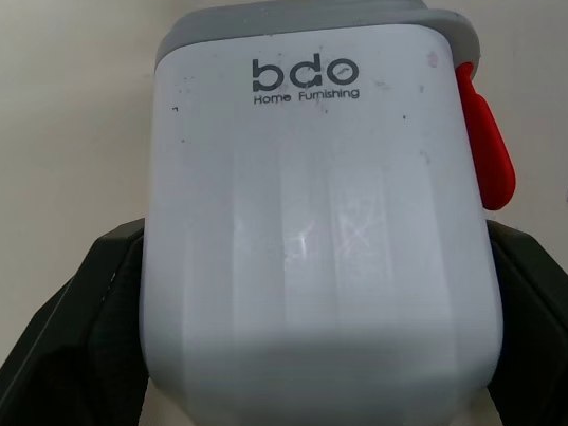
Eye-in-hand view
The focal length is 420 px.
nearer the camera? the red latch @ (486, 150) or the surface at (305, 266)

The surface at (305, 266)

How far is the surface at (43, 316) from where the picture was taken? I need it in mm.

61 mm

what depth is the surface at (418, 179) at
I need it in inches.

3 in

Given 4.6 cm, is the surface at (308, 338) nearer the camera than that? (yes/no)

No

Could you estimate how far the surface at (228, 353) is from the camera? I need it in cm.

6 cm

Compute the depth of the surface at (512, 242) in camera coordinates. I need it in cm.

7 cm

